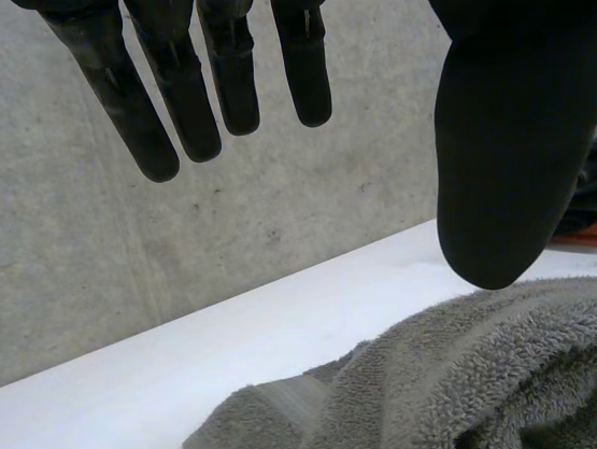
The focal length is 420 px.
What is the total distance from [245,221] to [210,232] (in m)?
0.060

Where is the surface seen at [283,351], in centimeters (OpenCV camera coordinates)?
(-1.6, 13.1, 43.6)

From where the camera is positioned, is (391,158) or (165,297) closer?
(165,297)

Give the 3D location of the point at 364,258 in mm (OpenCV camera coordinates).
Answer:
(110, 58, 708)

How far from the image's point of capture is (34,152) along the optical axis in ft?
1.740

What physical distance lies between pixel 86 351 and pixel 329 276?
1.177ft

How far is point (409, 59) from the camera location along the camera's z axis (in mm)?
835

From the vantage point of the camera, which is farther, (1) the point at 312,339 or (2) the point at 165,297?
(2) the point at 165,297

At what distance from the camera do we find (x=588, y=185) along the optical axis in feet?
1.553

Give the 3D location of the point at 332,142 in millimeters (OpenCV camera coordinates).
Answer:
(61, -146, 754)

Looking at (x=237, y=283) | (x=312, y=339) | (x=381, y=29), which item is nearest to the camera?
(x=312, y=339)

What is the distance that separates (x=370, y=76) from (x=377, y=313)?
49.4 centimetres

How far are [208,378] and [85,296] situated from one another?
10.00 inches

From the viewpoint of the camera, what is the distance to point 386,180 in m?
0.821

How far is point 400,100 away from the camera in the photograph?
2.720 ft

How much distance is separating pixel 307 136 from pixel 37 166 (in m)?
0.403

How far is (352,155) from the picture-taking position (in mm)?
777

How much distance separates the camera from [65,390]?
469 mm

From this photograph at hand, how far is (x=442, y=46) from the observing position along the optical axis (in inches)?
34.75

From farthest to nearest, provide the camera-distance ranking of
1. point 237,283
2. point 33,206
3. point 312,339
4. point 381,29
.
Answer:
point 381,29 > point 237,283 > point 33,206 > point 312,339

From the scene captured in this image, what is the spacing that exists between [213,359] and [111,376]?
12.6cm

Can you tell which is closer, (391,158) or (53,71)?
(53,71)

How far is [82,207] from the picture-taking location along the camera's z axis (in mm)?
560
